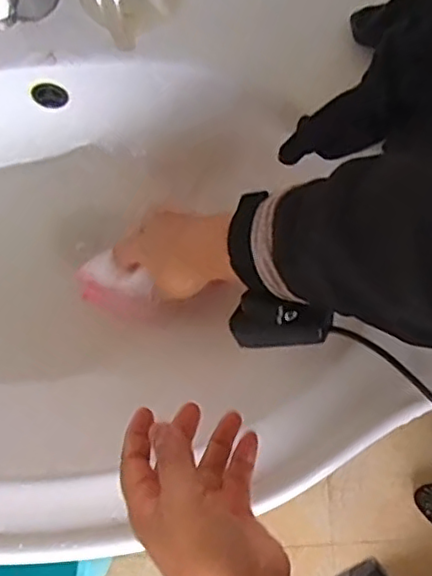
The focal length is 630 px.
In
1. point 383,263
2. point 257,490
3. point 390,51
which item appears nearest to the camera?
point 383,263

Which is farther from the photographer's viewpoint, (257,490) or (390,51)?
(390,51)

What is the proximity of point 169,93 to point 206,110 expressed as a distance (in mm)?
33

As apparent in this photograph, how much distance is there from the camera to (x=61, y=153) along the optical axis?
0.623 metres

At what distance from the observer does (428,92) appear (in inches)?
17.36

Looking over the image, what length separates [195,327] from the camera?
54.5 centimetres

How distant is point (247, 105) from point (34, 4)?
0.182 metres

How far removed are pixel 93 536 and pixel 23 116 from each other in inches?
14.27

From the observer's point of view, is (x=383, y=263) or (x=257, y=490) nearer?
(x=383, y=263)

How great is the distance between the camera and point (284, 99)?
20.83 inches

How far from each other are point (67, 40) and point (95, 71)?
0.028m

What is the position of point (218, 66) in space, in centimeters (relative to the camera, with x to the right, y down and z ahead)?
(0.4, -16.5, 52.9)

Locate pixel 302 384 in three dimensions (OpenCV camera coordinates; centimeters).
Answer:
(6.7, 7.6, 47.6)

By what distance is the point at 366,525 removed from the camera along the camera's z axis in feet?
3.841

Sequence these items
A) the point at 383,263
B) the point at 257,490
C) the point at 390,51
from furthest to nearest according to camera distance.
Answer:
the point at 390,51
the point at 257,490
the point at 383,263

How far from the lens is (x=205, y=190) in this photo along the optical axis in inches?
24.28

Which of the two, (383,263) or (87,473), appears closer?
(383,263)

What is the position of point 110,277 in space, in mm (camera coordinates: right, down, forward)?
(-92, -5, 578)

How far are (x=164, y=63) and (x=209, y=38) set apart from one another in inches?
1.56

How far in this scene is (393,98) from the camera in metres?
0.458

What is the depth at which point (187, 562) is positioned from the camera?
28.5cm

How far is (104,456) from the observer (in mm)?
463

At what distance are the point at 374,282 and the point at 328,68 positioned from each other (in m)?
0.247
